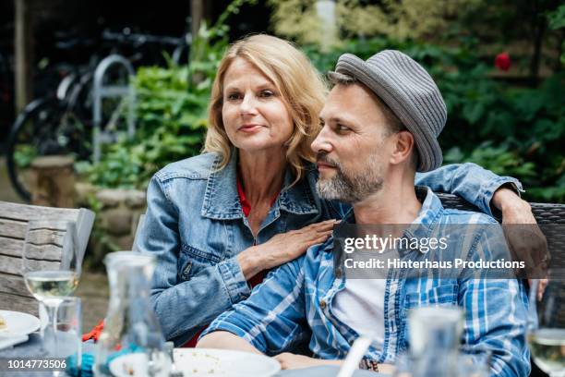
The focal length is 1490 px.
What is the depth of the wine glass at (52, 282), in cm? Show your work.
Edges: (49, 228), (49, 356)
Physical span ≈ 17.8 cm
Apparent span = 356 - 228 = 128 px
Depth = focal length · physical span / apparent span = 1490 · 17.8 / 128 = 207.2 cm
